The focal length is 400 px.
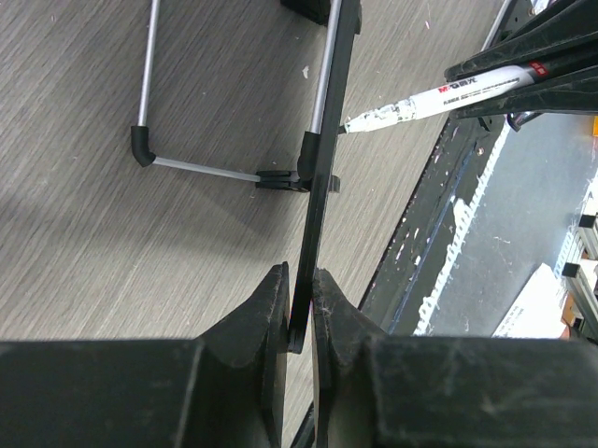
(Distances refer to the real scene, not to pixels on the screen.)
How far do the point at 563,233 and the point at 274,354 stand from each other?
2.795 ft

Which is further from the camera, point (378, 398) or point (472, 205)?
point (472, 205)

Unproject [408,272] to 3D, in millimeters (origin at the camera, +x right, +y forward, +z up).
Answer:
(129, 470, -56)

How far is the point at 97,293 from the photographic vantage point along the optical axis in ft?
0.858

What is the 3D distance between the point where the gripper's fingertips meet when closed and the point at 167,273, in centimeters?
16.9

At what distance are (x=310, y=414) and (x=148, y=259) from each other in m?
0.236

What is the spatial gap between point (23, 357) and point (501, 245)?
0.663m

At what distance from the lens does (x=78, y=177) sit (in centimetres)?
24.6

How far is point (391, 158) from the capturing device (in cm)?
42.7

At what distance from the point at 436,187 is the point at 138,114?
1.148ft

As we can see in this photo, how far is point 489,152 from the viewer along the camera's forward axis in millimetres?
548

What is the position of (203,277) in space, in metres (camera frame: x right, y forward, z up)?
(-0.073, 0.307, -0.041)

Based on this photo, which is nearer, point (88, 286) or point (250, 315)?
point (250, 315)

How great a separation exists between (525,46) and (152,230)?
23.7cm

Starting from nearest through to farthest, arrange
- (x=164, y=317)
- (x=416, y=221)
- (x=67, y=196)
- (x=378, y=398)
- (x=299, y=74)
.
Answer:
1. (x=378, y=398)
2. (x=67, y=196)
3. (x=164, y=317)
4. (x=299, y=74)
5. (x=416, y=221)

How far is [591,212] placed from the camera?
85.0 cm

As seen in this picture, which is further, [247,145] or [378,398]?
[247,145]

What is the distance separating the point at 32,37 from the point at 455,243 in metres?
0.481

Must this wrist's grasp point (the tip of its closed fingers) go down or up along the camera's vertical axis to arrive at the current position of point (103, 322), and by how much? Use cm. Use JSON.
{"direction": "down", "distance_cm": 4.6}

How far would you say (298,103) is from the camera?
341mm

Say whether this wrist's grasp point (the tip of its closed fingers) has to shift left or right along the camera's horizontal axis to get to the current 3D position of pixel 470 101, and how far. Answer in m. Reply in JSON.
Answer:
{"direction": "right", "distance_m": 0.070}

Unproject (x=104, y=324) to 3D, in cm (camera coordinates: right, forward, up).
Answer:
(-12.9, 26.7, -6.6)

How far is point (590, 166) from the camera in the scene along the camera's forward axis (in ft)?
2.701

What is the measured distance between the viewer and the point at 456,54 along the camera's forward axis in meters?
0.477

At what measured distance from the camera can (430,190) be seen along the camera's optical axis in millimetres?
477

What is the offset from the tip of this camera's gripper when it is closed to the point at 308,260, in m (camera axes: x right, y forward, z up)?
(0.004, -0.015, 0.007)

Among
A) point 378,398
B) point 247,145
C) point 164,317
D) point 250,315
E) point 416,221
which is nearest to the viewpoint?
point 378,398
